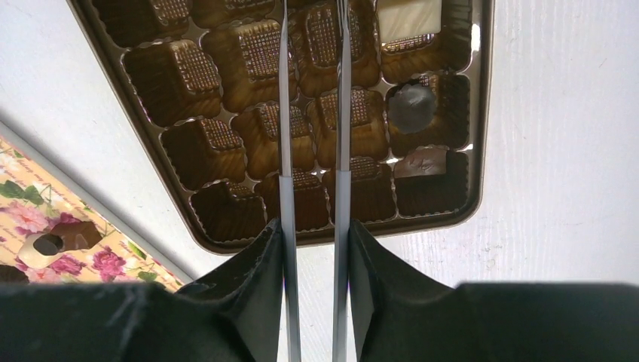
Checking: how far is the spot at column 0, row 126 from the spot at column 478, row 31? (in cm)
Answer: About 32.1cm
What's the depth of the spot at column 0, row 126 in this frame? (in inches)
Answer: About 9.4in
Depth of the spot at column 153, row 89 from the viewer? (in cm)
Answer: About 18.2cm
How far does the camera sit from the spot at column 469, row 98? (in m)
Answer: About 0.165m
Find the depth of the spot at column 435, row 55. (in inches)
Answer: About 7.1in
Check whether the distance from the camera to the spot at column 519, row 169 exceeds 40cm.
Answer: No
